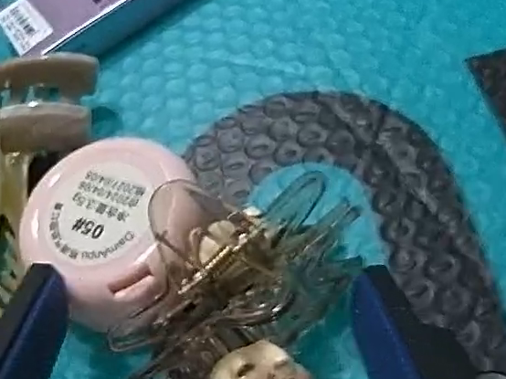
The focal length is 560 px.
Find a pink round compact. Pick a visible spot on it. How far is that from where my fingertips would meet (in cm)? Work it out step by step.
Where the fingertips would meet: at (214, 278), depth ≈ 12.9 cm
Pink round compact: at (86, 219), depth ≈ 13.2 cm
Ahead = object depth − fingertip depth = 13.2 − 12.9 = 0.3 cm
Right of the fingertips ≈ -3.1 cm
Down from the fingertips ≈ -1.3 cm
Distance = √(ahead² + right² + down²) = √(0.3² + (-3.1)² + (-1.3)²) = 3.4 cm
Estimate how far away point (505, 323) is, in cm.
10.9
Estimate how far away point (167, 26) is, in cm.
20.5
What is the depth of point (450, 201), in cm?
13.4
